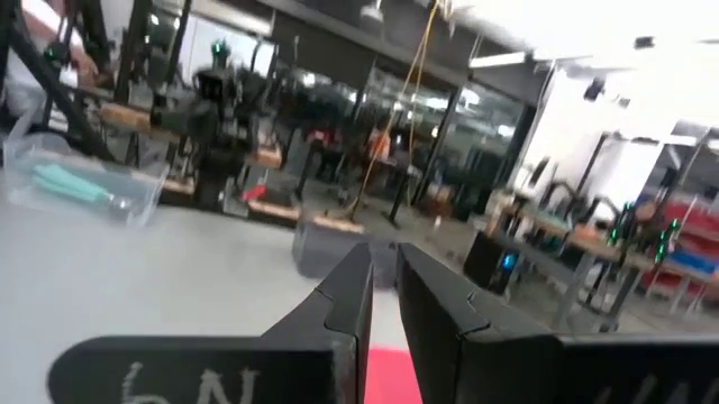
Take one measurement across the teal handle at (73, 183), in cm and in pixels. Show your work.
Physical size ≈ 11.0 cm
Endpoints: (34, 169), (103, 195)
Size in the image = sqrt((103 - 34)^2 + (195 - 169)^2) = 74 px
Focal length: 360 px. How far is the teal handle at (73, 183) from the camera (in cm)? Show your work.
Depth = focal length * physical size / size in the image = 360 * 11.0 / 74 = 53.5 cm
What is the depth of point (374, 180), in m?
4.861
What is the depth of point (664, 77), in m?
4.062
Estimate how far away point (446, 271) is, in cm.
8.5
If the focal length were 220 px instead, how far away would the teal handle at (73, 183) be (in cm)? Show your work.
Depth = focal length * physical size / size in the image = 220 * 11.0 / 74 = 32.7 cm
